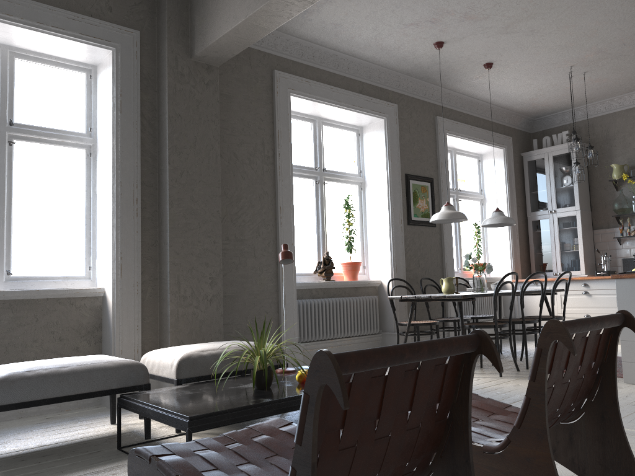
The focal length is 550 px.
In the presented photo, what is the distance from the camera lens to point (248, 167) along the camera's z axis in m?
5.09

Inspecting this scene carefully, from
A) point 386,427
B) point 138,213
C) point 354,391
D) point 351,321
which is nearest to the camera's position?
point 354,391

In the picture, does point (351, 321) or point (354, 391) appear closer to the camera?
point (354, 391)

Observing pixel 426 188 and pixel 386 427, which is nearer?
pixel 386 427

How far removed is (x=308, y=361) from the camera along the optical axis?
18.3ft

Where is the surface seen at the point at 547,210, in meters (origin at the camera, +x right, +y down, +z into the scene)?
(2.99, -0.40, 7.98)

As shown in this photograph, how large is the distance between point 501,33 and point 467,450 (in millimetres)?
5046

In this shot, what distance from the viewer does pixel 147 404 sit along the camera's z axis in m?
2.72

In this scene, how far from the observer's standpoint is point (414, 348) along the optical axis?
116 cm

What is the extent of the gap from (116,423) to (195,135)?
228 centimetres

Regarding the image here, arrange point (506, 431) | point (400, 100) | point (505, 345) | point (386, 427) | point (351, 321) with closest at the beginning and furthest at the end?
point (386, 427)
point (506, 431)
point (351, 321)
point (400, 100)
point (505, 345)

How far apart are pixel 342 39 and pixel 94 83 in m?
2.36

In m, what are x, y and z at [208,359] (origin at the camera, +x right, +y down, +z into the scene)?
(-0.83, 0.76, 3.46)

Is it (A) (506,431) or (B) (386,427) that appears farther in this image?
(A) (506,431)

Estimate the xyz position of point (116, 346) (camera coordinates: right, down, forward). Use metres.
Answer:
(-1.69, 0.81, 4.12)

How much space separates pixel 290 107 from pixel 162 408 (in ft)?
11.7

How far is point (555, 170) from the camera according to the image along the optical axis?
26.0 ft

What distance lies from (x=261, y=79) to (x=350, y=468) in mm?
4635

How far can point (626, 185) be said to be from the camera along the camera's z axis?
298 inches

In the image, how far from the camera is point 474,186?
47.2 ft

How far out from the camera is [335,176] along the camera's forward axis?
20.7ft

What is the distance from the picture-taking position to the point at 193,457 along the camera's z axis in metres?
1.57

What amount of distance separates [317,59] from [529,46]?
225 centimetres
